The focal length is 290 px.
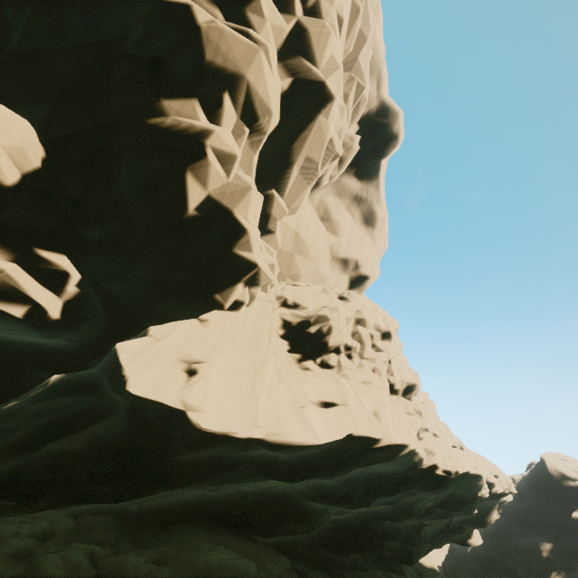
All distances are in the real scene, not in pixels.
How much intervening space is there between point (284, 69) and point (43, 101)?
30.1ft

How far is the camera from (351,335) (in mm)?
13203

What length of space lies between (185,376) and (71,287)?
4886 millimetres

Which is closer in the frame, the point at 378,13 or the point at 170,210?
the point at 170,210

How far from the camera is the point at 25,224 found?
856cm

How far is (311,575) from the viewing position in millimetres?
16359

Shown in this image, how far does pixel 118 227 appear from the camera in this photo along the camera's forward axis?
10.0 m

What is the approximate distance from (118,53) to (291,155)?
811 centimetres

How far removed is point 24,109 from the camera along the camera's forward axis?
360 inches

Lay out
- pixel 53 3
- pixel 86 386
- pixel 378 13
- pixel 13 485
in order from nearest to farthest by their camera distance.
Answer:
pixel 13 485
pixel 86 386
pixel 53 3
pixel 378 13

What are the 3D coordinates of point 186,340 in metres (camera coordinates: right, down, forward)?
(-3.13, 1.59, 8.83)

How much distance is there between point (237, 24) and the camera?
11.0 meters

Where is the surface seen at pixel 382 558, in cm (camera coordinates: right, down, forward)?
(579, 1670, 1791)

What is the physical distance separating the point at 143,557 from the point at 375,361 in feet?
36.3

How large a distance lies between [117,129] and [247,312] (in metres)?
7.93

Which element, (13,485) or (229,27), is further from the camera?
(229,27)

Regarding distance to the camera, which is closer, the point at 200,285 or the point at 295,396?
the point at 295,396

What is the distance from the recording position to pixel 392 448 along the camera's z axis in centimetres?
830

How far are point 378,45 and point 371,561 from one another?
35143 mm

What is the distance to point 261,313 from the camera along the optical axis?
43.6 feet

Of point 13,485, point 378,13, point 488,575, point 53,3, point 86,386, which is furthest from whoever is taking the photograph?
point 488,575

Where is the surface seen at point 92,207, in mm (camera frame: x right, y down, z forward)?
(-6569, -2733, 9664)

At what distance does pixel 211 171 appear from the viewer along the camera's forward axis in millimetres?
10172
